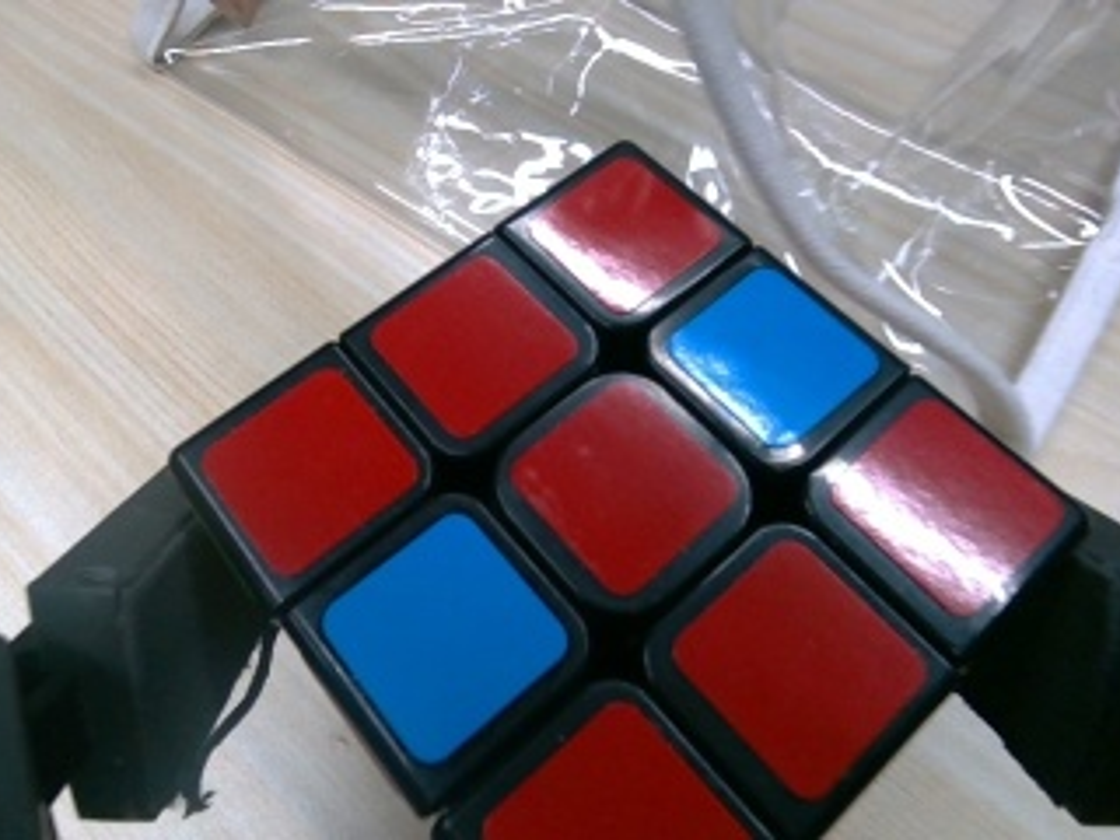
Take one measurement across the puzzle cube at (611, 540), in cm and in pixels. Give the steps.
Actual size: about 5.0 cm
Edges: (361, 321), (877, 773)
Apparent size = sqrt((877 - 361)^2 + (773 - 321)^2) = 686 px
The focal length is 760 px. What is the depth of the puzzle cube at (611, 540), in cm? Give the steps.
Depth = focal length * actual size / apparent size = 760 * 5.0 / 686 = 5.5 cm
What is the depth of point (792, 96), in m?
0.210
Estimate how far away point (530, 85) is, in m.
0.212
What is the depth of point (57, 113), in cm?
21.0
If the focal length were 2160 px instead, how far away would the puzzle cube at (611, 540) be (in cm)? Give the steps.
Depth = focal length * actual size / apparent size = 2160 * 5.0 / 686 = 15.7 cm
